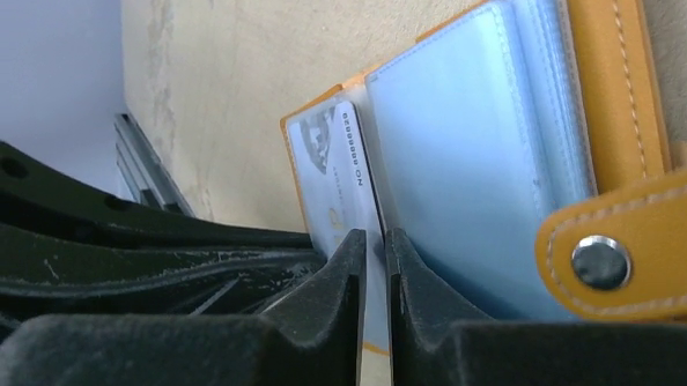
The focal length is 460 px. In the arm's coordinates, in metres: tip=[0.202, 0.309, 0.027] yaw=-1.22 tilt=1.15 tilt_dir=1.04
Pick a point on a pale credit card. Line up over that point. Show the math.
Pale credit card: pixel (325, 138)
Spot straight below the gripper: (412, 233)
Offset right in the image ≈ -0.022 m
Offset up in the image ≈ 0.033 m
Image right, in the arm's axes = (cos(yaw), sin(yaw)) = (cos(-1.22), sin(-1.22)) = (0.344, -0.939)
Image up, in the arm's axes = (-sin(yaw), cos(yaw)) = (0.939, 0.344)
Move = offset right * image right + offset up * image up = -0.022 * (0.344, -0.939) + 0.033 * (0.939, 0.344) = (0.023, 0.032) m
New position = tip + move = (0.202, 0.309) + (0.023, 0.032) = (0.225, 0.341) m
Length of the move = sqrt(0.023^2 + 0.032^2) = 0.039 m
Lined up to begin with (within 0.02 m)? 0.039 >= 0.02, so no
